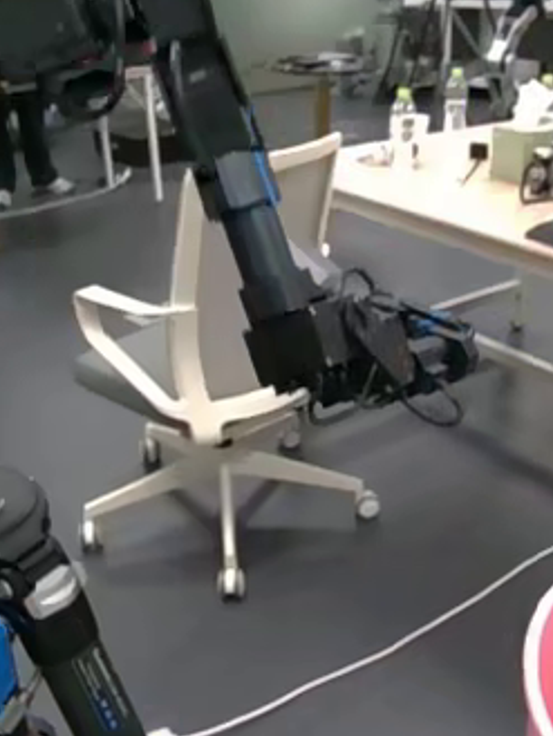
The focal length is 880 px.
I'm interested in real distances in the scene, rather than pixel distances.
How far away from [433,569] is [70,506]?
37.85 inches

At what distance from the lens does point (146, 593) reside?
2003 mm

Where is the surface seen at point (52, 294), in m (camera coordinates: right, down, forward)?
(-0.942, -0.311, 3.824)

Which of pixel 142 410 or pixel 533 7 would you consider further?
pixel 533 7

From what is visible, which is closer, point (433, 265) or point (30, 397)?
point (30, 397)

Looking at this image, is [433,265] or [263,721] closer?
[263,721]

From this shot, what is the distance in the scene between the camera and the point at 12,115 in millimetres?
5052

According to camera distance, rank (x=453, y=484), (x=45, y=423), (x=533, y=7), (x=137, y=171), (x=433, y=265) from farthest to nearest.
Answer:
(x=137, y=171)
(x=533, y=7)
(x=433, y=265)
(x=45, y=423)
(x=453, y=484)

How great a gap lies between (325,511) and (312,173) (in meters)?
0.89

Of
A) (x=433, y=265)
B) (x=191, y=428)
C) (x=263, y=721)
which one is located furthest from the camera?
(x=433, y=265)

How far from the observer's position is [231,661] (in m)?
1.79

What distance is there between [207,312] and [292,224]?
26.3 centimetres

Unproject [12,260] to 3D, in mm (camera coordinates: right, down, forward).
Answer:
(-1244, -507, 4293)

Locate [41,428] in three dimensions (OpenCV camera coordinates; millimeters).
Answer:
(-710, 185, 2737)

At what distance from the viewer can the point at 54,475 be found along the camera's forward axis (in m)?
2.48

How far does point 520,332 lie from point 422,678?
5.970 feet

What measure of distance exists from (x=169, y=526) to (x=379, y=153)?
44.89 inches

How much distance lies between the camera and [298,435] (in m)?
2.58

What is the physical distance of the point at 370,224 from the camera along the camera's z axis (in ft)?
14.62

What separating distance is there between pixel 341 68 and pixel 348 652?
3662 millimetres

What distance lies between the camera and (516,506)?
7.266 feet

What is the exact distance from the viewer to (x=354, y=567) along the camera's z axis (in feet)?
6.68

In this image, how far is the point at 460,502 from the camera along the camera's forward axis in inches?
88.67
